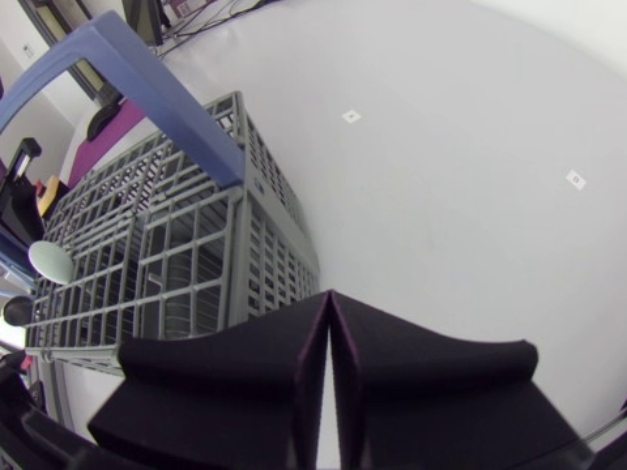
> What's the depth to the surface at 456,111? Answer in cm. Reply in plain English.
From the viewpoint of this photo, the surface at 456,111 is 25.5 centimeters away.
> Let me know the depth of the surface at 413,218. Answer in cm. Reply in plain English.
In camera coordinates, the surface at 413,218 has a depth of 21.9 centimeters.
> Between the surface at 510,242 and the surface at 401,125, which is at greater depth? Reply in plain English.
Comparing the surface at 401,125 and the surface at 510,242, the more distant object is the surface at 401,125.
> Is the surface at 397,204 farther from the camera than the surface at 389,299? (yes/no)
Yes.
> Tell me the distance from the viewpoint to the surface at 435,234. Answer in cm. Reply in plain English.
In this image, the depth of the surface at 435,234 is roughly 20.7 centimeters.
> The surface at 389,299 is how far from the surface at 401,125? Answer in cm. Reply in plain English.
The 3D distance between the surface at 401,125 and the surface at 389,299 comes to 17.0 centimeters.
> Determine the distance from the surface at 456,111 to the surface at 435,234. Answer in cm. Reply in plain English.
Going straight from the surface at 456,111 to the surface at 435,234 covers 14.3 centimeters.
